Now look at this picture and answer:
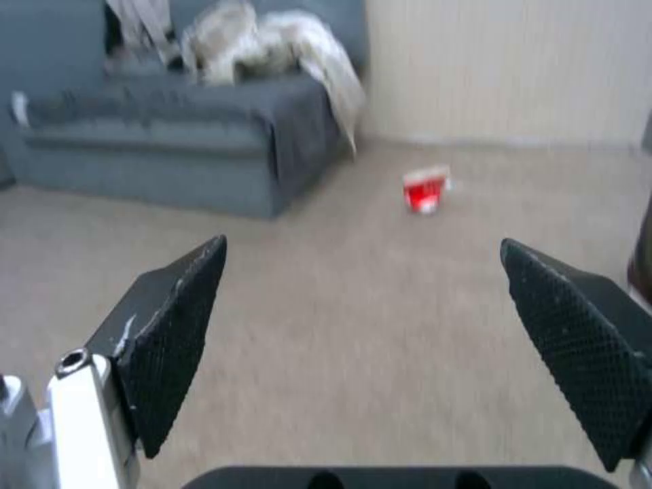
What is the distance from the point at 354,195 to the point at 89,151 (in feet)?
3.19

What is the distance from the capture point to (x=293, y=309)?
2.264 ft

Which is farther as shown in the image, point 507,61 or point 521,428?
point 507,61

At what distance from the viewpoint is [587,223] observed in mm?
893

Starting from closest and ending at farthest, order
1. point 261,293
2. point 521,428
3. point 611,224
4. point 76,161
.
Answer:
point 521,428 → point 261,293 → point 611,224 → point 76,161

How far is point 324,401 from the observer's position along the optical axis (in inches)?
20.23

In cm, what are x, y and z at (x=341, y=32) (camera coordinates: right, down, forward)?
(6.5, -64.0, 132.9)

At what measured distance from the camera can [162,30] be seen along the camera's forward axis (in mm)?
1530

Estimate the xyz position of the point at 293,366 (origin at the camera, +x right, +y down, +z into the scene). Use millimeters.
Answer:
(-54, 154, 572)

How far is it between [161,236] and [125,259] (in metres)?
0.12

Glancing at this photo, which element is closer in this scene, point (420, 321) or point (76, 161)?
point (420, 321)

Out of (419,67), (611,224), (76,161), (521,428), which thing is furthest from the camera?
(419,67)

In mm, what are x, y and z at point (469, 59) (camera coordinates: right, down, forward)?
(591, -574, 1357)

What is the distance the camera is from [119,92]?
1156 millimetres

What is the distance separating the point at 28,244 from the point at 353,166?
1.09 m

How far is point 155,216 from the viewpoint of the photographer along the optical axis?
109.9 centimetres

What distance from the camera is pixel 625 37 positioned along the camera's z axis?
3.887 ft

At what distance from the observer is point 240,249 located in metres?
0.90

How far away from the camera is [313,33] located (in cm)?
123.3

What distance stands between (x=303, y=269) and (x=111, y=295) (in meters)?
0.47

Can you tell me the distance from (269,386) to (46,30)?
158.0 centimetres

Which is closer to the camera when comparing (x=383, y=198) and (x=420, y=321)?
(x=420, y=321)

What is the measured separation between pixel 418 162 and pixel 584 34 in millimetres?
681
